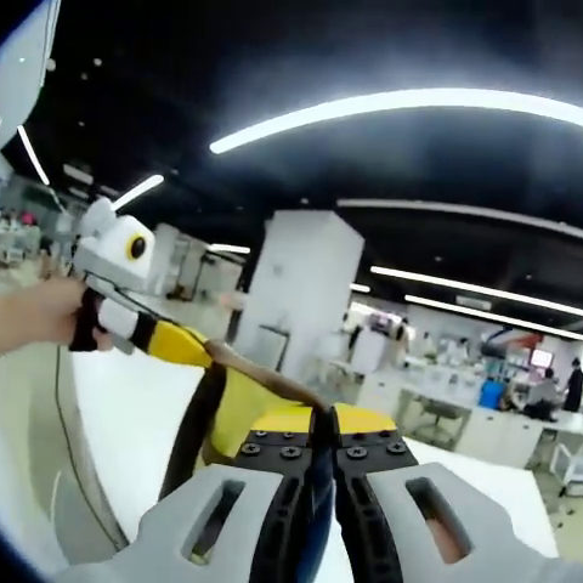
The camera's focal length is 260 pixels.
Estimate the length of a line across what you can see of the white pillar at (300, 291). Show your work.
True size ~ 146.4 cm
Edge pixels: (252, 276), (346, 305)
Size in the image = sqrt((346 - 252)**2 + (305 - 276)**2) = 98 px
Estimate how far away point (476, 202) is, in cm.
232.2
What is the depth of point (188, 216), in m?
5.034
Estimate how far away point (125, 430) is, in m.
0.492
